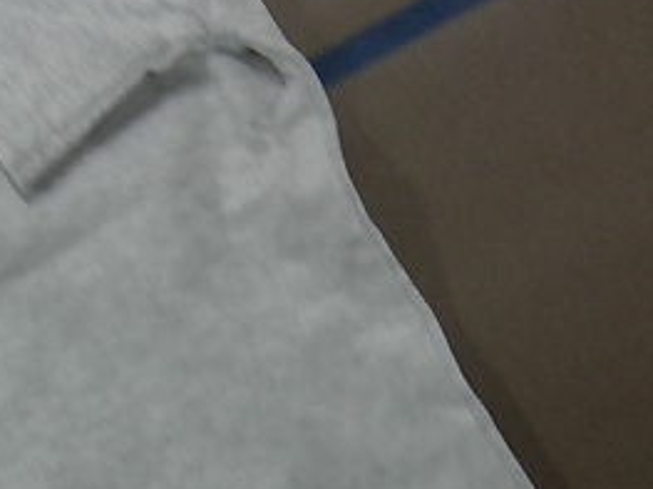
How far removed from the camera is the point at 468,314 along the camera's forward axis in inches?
11.71

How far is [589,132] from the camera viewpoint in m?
0.30

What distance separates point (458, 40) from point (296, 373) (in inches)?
3.83

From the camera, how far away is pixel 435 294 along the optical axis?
0.984 feet

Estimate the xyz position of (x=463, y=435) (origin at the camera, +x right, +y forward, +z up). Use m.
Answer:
(0.034, 0.288, -0.048)

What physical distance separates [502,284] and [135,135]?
109 millimetres

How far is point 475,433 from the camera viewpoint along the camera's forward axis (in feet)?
0.94

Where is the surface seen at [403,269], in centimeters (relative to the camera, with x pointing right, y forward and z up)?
(2.0, 30.3, -0.7)

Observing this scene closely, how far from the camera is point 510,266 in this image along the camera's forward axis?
0.979 feet

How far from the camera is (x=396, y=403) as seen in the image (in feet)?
0.96

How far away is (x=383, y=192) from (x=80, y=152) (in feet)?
0.28

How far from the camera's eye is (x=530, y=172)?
0.997 feet

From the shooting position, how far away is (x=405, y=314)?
299 mm

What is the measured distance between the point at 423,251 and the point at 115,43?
10.5 cm

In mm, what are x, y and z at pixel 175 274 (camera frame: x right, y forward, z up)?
(-41, 312, -8)

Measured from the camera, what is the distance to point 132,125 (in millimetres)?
324

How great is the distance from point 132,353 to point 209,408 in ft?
0.09
